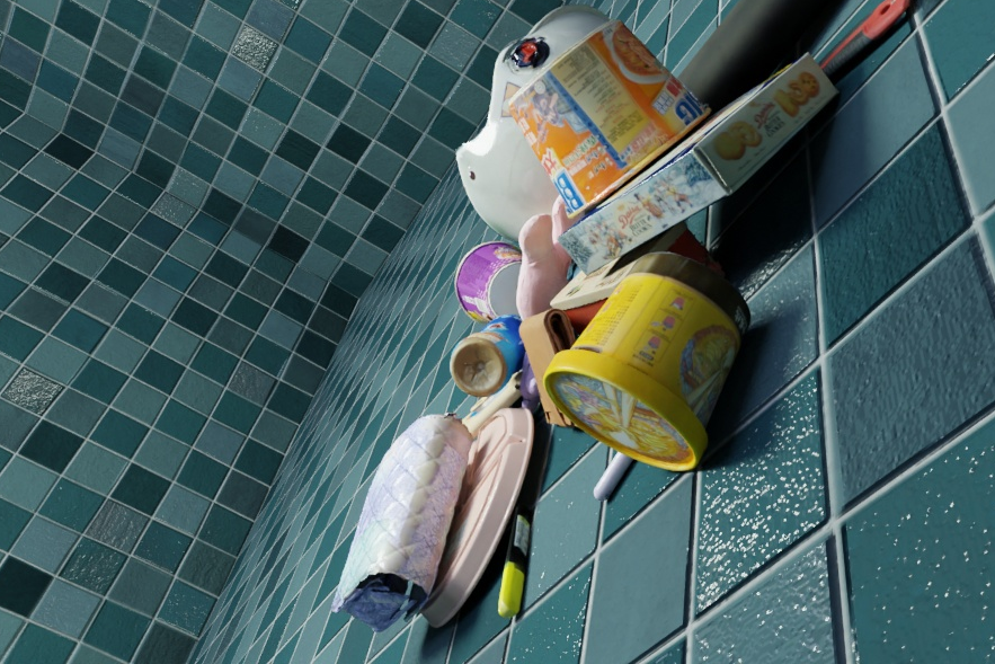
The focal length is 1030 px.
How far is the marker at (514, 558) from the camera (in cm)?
88.3
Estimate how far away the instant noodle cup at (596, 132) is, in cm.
87.5
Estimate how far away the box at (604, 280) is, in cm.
88.1
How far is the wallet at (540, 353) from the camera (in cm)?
94.8
